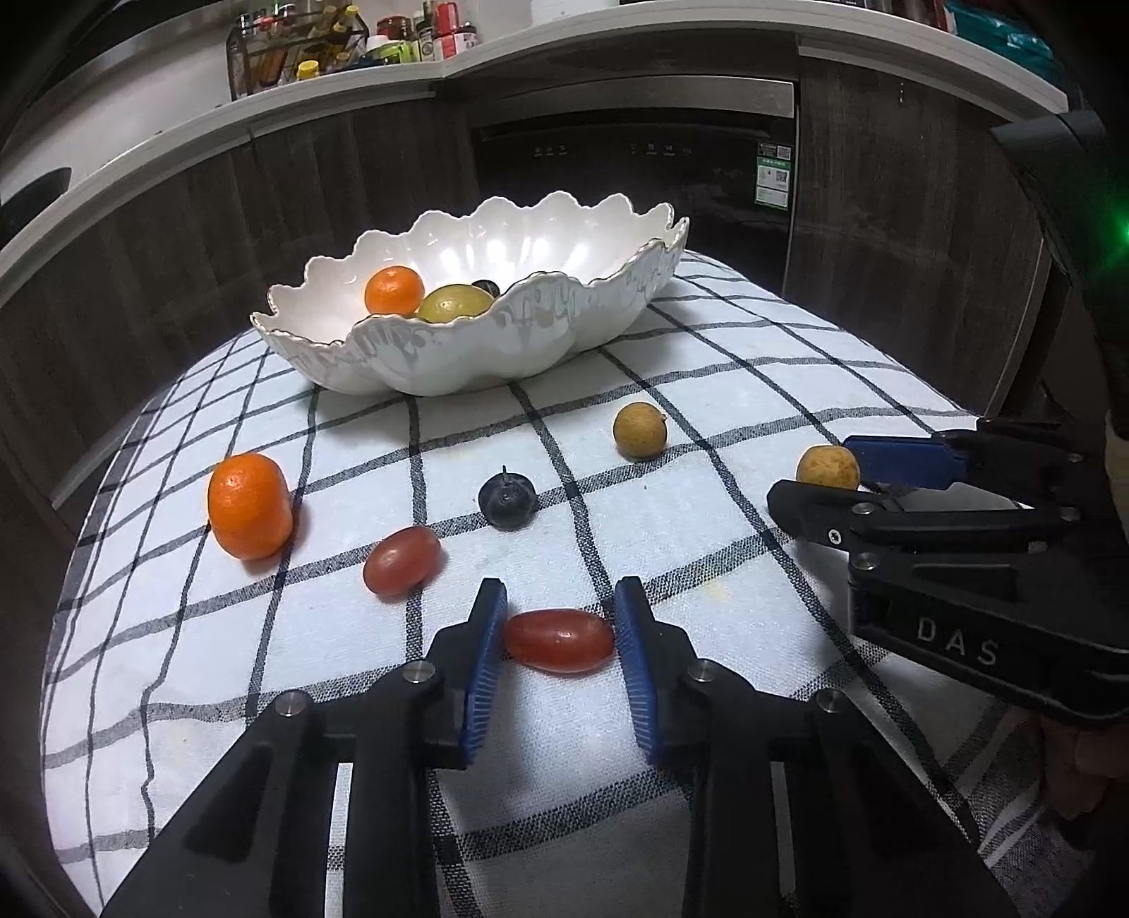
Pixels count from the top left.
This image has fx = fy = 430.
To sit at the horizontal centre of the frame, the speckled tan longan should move left.
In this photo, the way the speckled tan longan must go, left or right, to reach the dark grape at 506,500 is left.
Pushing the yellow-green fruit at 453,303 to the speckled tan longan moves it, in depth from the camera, closer
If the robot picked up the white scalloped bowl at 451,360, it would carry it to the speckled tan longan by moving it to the right in the frame.
